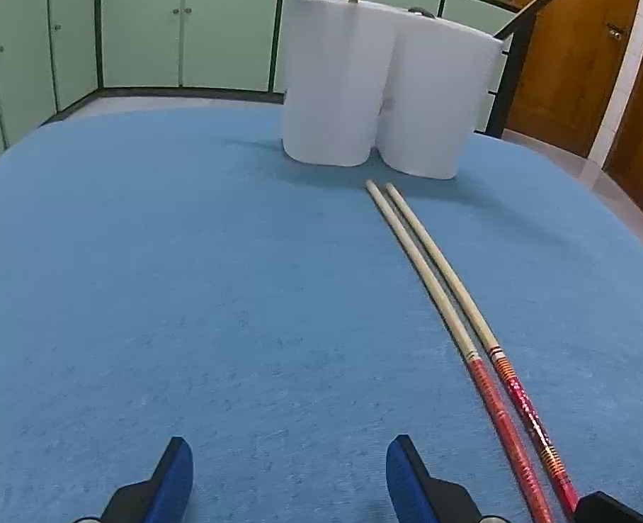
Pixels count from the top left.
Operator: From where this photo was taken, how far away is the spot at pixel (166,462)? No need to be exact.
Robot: Approximately 9 centimeters
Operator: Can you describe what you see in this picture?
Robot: A pair of chopsticks with red patterned ends lies on a blue table in front of two white cylindrical containers, with pale green cabinets and a brown door in the background.
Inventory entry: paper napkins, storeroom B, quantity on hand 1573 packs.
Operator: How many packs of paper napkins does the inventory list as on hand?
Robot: 1573 packs.
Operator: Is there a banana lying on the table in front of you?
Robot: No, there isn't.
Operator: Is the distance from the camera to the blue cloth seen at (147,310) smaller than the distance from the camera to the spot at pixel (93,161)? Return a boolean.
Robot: True
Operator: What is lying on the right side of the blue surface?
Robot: A pair of chopsticks.
